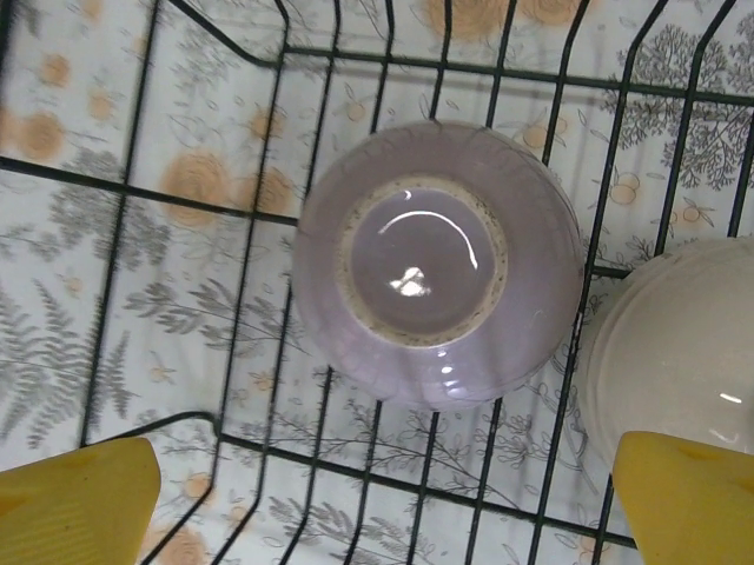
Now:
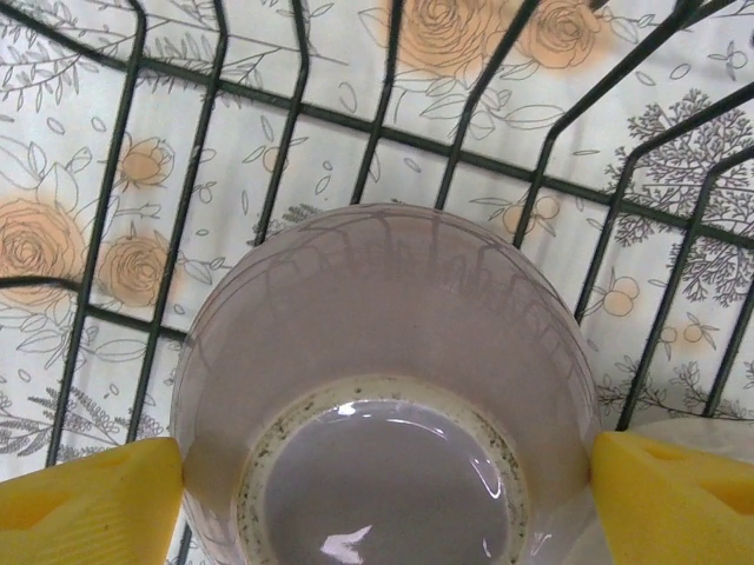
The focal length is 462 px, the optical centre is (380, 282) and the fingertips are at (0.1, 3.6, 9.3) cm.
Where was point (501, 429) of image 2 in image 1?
[481, 196]
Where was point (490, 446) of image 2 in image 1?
[476, 207]
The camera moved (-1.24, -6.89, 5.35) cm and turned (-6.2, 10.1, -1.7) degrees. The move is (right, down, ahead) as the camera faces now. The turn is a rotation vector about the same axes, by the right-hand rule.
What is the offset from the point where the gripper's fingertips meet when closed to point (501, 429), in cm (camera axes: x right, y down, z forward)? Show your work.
In image 1: (481, 196)
Lens distortion: small
With the camera's turn undone = (481, 196) rotated by (6.2, -10.1, 1.7) degrees = (403, 147)
Shift in y = 147 − 429 = -282 px
Pixels from centre = 147 − 282 = -135 px
Depth = (focal length × move down − pixels from centre × move ahead) / shift = (462 × (-6.89) − (-135) × 5.35) / (-282) = (-3183.18 − (-722.25)) / (-282) = -2460.93 / (-282) = 8.7 cm
Right of the camera = (x − centre x) × depth / focal length = (501 − 380) × 8.7 / 462 = 2.3 cm
Down from the camera = (y − centre y) × depth / focal length = (429 − 282) × 8.7 / 462 = 2.8 cm
Offset = (right, down, depth) − fingertips = (2.3, 2.8, 8.7) − (0.1, 3.6, 9.3) = (2.2, -0.8, -0.6) cm
Between the fingers? maybe
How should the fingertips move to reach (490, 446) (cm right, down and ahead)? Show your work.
In image 1: (476, 207)
Lens distortion: small
With the camera's turn undone = (476, 207) rotated by (6.2, -10.1, 1.7) degrees = (397, 158)
Shift in y = 158 − 446 = -288 px
Pixels from centre = 158 − 282 = -124 px
Depth = (focal length × move down − pixels from centre × move ahead) / shift = (462 × (-6.89) − (-124) × 5.35) / (-288) = (-3183.18 − (-663.4)) / (-288) = -2519.78 / (-288) = 8.7 cm
Right of the camera = (x − centre x) × depth / focal length = (490 − 380) × 8.7 / 462 = 2.1 cm
Down from the camera = (y − centre y) × depth / focal length = (446 − 282) × 8.7 / 462 = 3.1 cm
Offset = (right, down, depth) − fingertips = (2.1, 3.1, 8.7) − (0.1, 3.6, 9.3) = (2.0, -0.5, -0.6) cm
Between the fingers? yes
